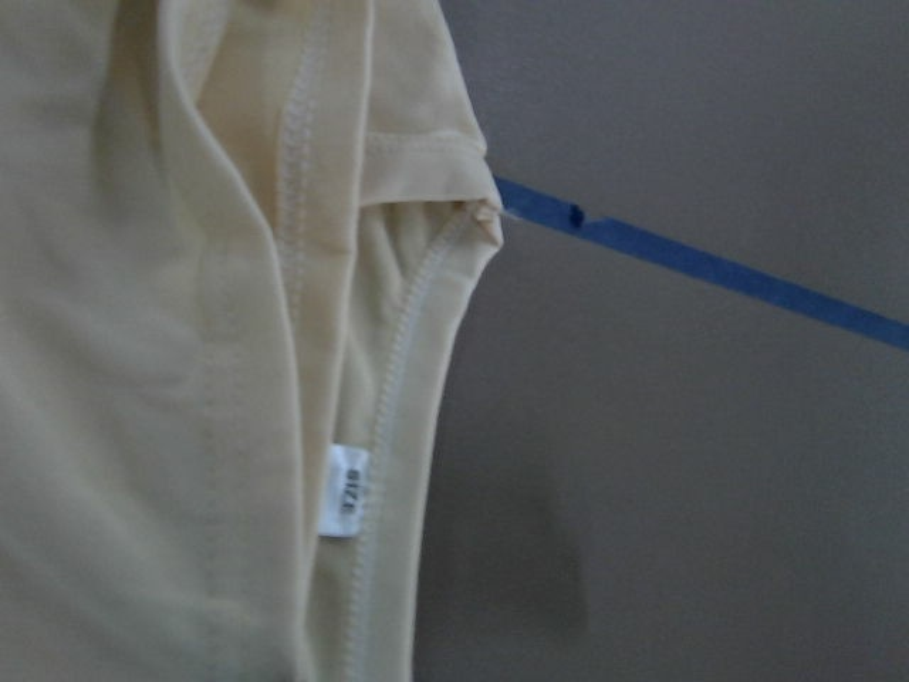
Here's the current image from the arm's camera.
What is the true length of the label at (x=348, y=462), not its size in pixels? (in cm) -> about 2.0 centimetres
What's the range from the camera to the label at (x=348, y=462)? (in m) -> about 0.153 metres
